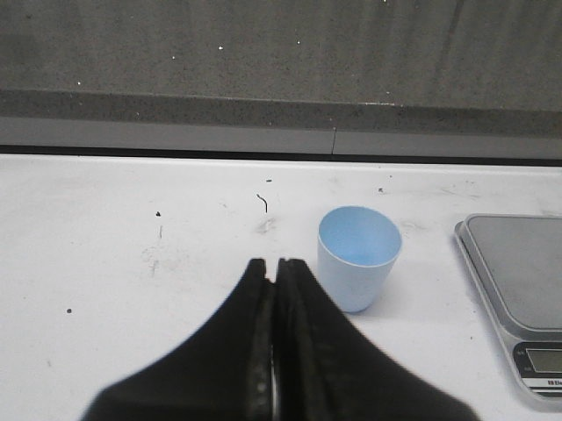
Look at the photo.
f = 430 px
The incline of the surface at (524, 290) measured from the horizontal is 3 degrees.
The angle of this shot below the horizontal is 43 degrees.
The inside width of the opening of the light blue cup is 2.8in.
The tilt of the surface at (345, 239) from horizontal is 82 degrees.
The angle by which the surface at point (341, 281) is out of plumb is 7 degrees.
